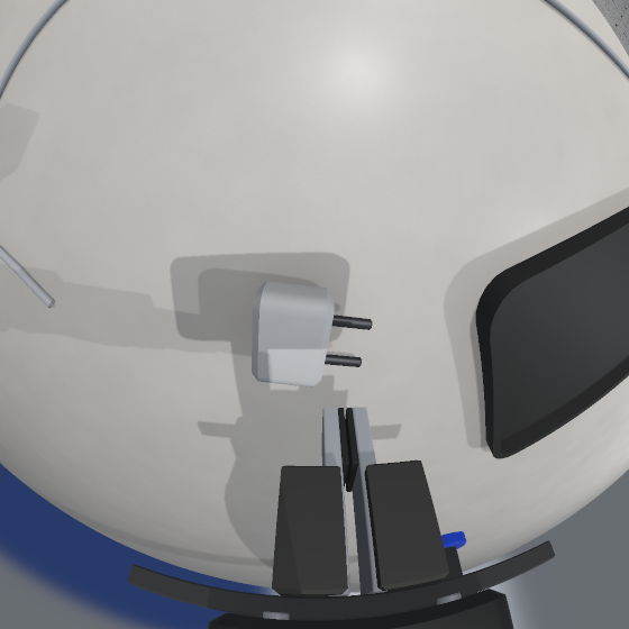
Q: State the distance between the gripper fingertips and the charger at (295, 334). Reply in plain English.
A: About 3.6 cm.
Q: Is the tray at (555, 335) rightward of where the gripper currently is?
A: Yes
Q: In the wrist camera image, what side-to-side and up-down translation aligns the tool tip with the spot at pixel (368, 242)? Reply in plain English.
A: Jog 1.1 cm right and 5.2 cm up.
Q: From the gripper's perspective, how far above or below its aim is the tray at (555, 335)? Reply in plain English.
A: 0.8 cm up in the tool frame.
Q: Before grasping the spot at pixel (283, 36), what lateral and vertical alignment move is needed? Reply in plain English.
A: Correction is 2.1 cm left and 13.3 cm up.
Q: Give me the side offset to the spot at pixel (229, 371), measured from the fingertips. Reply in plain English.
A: Something like 5.2 cm left.
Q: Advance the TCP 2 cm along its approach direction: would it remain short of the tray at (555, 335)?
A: Yes
